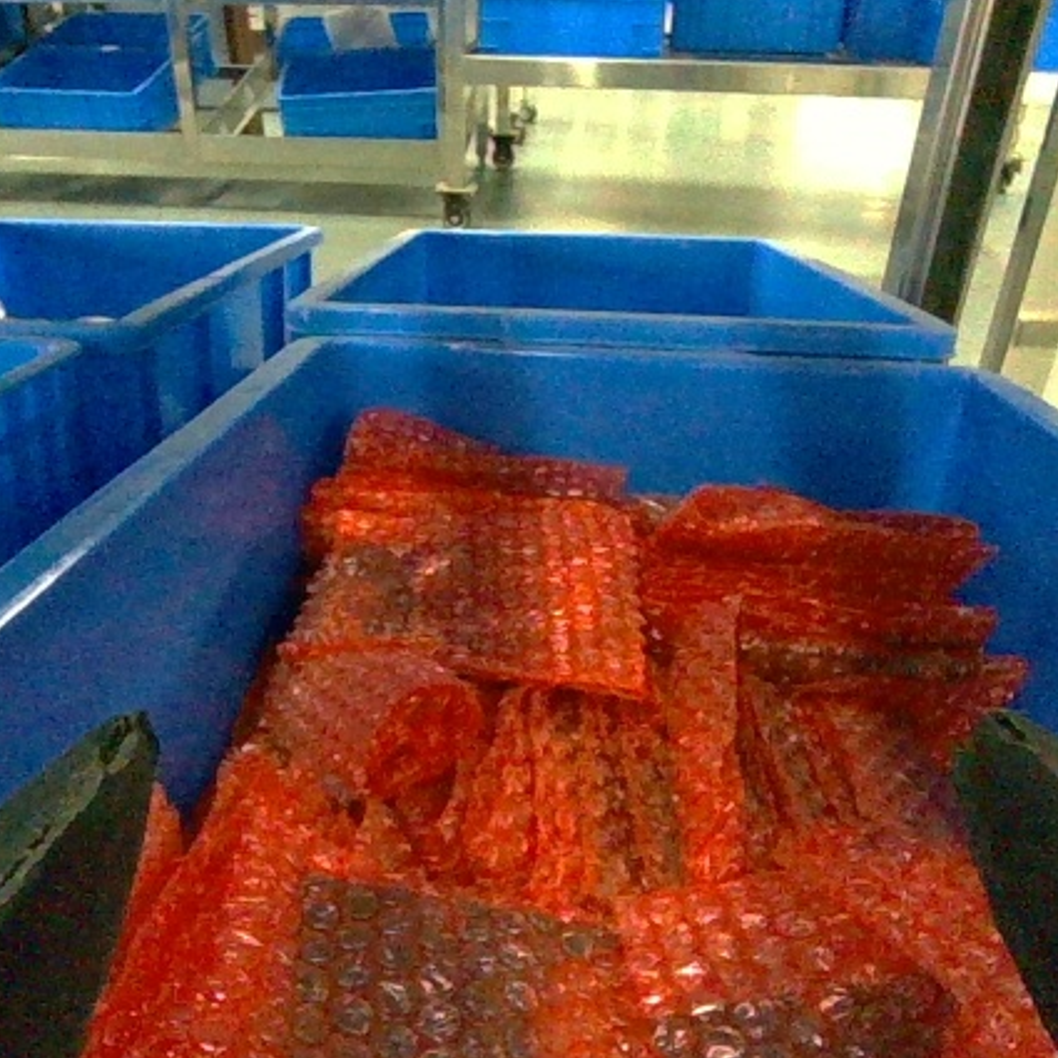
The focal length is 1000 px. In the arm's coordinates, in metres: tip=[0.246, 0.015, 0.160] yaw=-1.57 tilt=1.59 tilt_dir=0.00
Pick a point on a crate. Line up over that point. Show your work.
Crate: pixel (469, 397)
Where the gripper would land: below the picture
Gap right in the picture ≈ -0.012 m
Gap up in the picture ≈ 0.412 m
Picture right, in the arm's axes = (cos(yaw), sin(yaw)) = (cos(-1.57), sin(-1.57)) = (0.001, -1.000)
Picture up, in the arm's axes = (-sin(yaw), cos(yaw)) = (1.000, 0.001)
Move = gap right × picture right + gap up × picture up = -0.012 × (0.001, -1.000) + 0.412 × (1.000, 0.001) = (0.412, 0.012) m
Target = tip + move = (0.246, 0.015) + (0.412, 0.012) = (0.658, 0.027) m
Distance to move = √(0.412² + 0.012²) = 0.412 m
Lined up before the move (within 0.02 m)? 0.412 ≥ 0.02, so no
